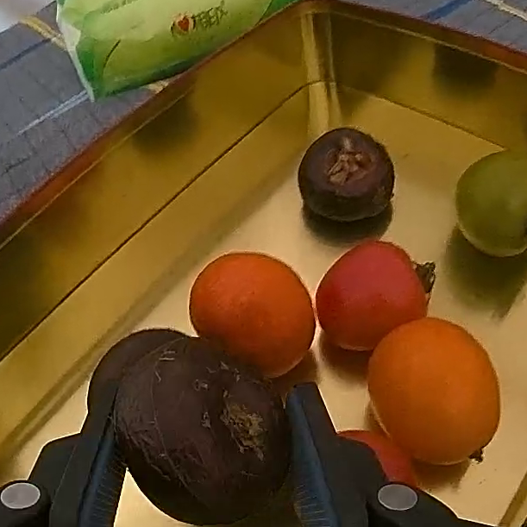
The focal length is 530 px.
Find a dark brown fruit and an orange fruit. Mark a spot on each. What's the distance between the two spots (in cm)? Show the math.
Dark brown fruit: at (200, 422), depth ~ 9.7 cm
Orange fruit: at (435, 383), depth ~ 11.9 cm
Gap across the image ~ 5.8 cm
Depth gap = 11.9 - 9.7 = 2.2 cm
Distance = sqrt(gap across the image**2 + depth gap**2) = sqrt(5.8**2 + 2.2**2) = 6.2 cm
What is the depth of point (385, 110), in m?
0.229
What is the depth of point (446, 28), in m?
0.181
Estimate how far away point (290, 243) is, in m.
0.197
